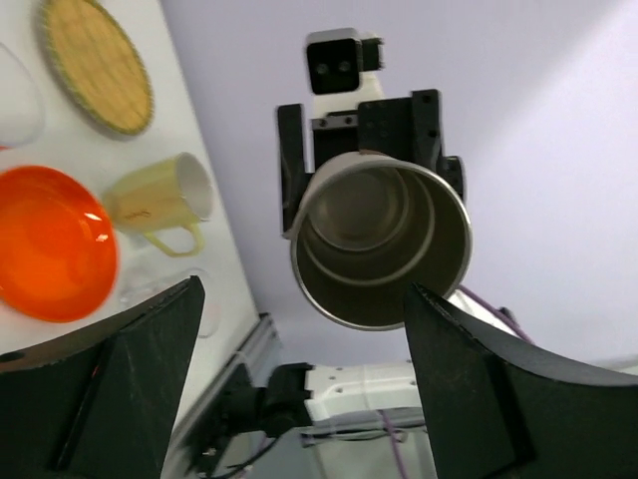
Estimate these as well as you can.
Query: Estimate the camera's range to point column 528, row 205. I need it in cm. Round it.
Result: approximately 75cm
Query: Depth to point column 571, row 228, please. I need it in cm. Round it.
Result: approximately 75cm
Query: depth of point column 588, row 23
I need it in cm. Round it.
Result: approximately 67cm
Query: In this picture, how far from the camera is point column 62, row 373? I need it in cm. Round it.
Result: approximately 7cm
